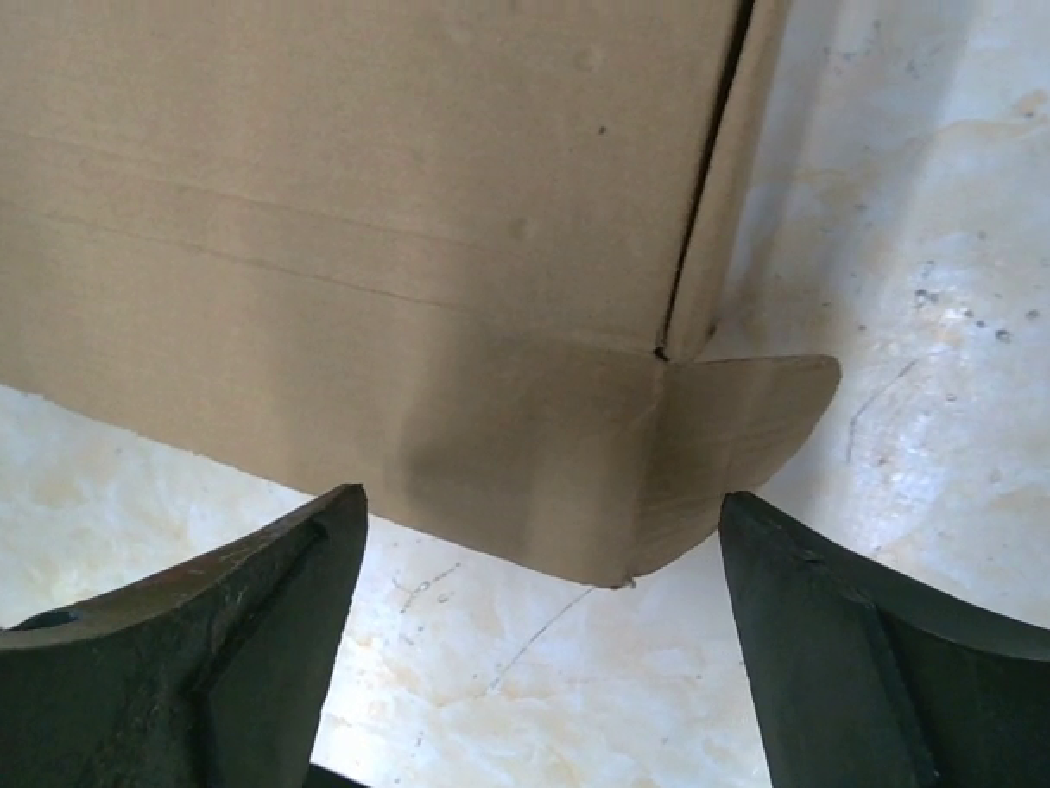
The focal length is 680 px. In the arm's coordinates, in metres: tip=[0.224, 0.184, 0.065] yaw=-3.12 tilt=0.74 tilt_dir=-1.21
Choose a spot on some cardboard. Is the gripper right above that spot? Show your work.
Cardboard: pixel (401, 249)
Going straight down, the gripper lands at: (535, 512)
Error right in the image ~ -0.026 m
Error up in the image ~ 0.056 m
Image right, in the arm's axes = (cos(yaw), sin(yaw)) = (cos(-3.12), sin(-3.12)) = (-1.000, -0.022)
Image up, in the arm's axes = (-sin(yaw), cos(yaw)) = (0.022, -1.000)
Move = error right * image right + error up * image up = -0.026 * (-1.000, -0.022) + 0.056 * (0.022, -1.000) = (0.027, -0.055) m
New position = tip + move = (0.224, 0.184) + (0.027, -0.055) = (0.251, 0.129) m
Length of the move = sqrt(0.027**2 + (-0.055)**2) = 0.061 m
Lined up (within 0.02 m)? 0.061 >= 0.02, so no
